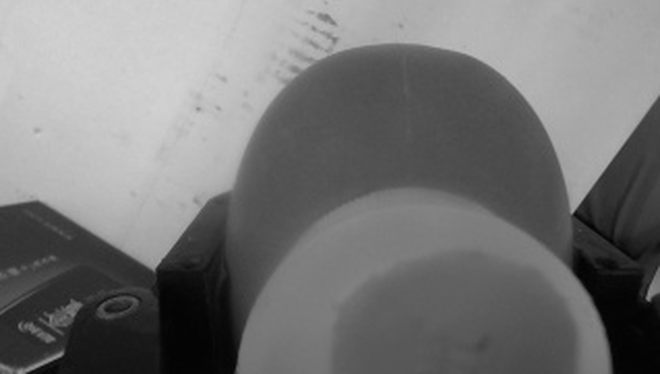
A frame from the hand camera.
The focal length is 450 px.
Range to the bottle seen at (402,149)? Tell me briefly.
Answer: Roughly 7.4 centimetres.
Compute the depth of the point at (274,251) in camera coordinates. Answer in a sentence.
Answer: It's roughly 7.4 centimetres from the lens.
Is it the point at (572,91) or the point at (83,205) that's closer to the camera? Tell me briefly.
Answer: The point at (572,91).
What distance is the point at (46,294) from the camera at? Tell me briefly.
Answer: Maybe 30.0 centimetres.
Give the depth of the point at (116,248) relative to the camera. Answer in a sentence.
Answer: The depth is 39.1 centimetres.
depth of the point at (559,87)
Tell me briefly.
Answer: About 32.8 centimetres from the camera.
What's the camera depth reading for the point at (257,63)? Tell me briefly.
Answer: Close to 35.5 centimetres.
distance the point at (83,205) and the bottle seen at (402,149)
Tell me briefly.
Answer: ~39.1 centimetres
